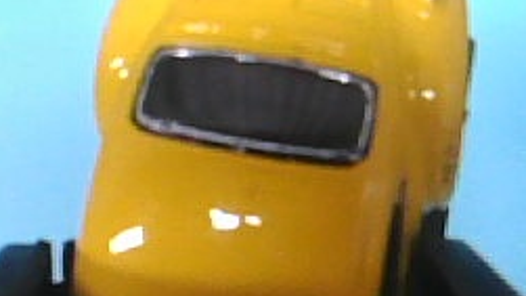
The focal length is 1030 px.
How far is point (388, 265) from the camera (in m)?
0.112
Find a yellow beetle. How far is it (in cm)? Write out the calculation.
Pixel: (286, 55)
Edge pixels: (79, 249), (399, 286)
Size in pixels = sqrt((399 - 79)^2 + (286 - 249)^2) = 322 px
Actual size: about 3.6 cm
Depth = focal length * actual size / size in pixels = 1030 * 3.6 / 322 = 11.5 cm
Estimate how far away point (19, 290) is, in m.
0.104
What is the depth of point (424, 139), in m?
0.119
